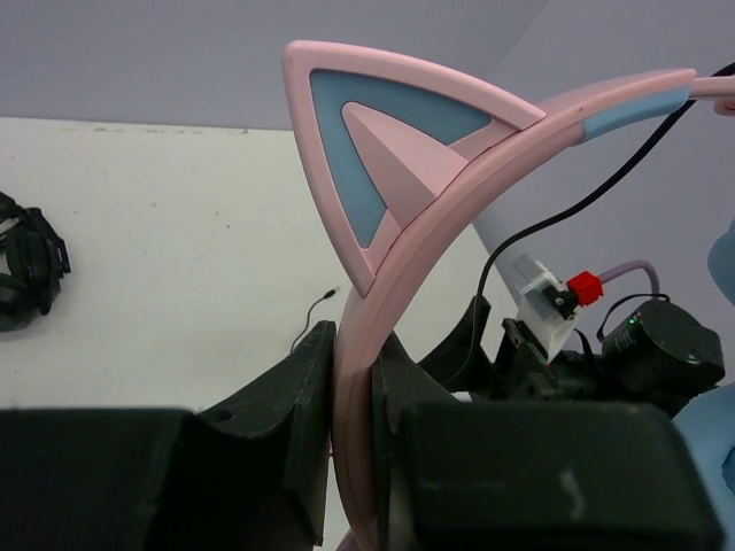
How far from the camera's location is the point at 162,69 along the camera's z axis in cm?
65.4

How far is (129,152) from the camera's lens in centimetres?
67.8

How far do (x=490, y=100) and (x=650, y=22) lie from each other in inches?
33.45

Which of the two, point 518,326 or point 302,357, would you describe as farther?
point 518,326

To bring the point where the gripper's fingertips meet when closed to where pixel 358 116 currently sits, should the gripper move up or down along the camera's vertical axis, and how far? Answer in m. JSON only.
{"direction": "up", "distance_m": 0.050}

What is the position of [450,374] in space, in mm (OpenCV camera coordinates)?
(75, 87, 420)

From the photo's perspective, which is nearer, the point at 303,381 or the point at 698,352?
the point at 303,381

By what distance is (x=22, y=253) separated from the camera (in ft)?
1.54

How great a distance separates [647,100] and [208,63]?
72.3 centimetres

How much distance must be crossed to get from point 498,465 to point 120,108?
808mm

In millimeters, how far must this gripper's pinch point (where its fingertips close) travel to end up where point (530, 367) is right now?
234

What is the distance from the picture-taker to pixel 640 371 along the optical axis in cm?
33.1

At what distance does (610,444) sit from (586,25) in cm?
96.6

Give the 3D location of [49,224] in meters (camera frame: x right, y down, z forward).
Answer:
(-0.412, -0.073, 0.570)

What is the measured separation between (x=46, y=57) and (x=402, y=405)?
729mm

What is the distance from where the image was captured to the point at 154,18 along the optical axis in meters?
0.59

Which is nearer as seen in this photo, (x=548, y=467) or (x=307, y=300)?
(x=548, y=467)

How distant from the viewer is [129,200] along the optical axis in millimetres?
639

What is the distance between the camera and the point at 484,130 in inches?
3.55

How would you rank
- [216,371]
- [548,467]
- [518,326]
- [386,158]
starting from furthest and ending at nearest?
1. [216,371]
2. [518,326]
3. [386,158]
4. [548,467]

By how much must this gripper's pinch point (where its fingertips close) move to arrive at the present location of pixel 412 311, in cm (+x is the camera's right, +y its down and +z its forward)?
(7.9, 3.6, 63.3)

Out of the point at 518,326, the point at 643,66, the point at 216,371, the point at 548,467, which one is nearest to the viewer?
the point at 548,467

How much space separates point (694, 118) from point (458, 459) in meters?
0.86

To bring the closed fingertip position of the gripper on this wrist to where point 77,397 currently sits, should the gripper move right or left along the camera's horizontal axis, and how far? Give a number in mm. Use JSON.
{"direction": "left", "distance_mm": 319}

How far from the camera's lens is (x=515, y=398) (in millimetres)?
341

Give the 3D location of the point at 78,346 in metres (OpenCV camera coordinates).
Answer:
(-0.340, 0.075, 0.518)

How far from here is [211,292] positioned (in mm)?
628
